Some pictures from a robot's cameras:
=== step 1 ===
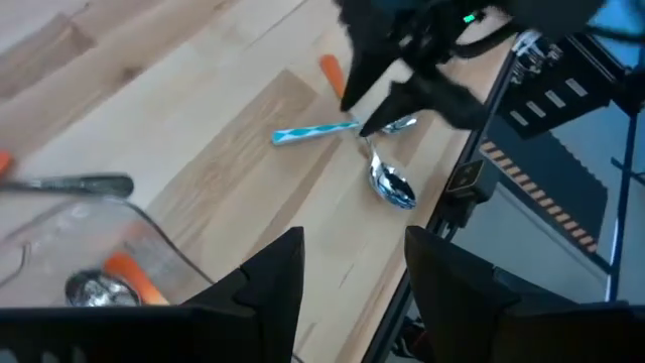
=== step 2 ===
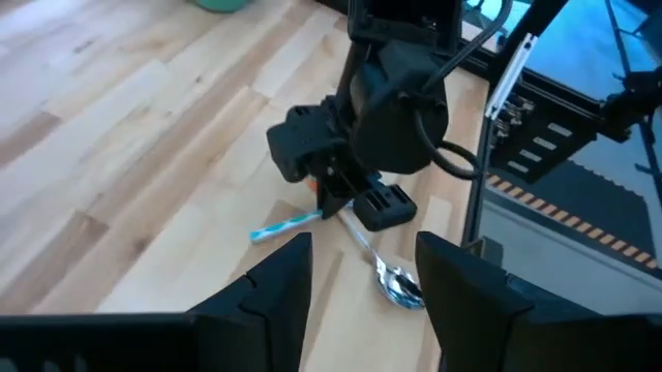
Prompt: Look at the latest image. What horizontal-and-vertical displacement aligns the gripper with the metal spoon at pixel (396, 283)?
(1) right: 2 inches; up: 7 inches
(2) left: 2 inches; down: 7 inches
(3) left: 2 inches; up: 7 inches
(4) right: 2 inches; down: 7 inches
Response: 4

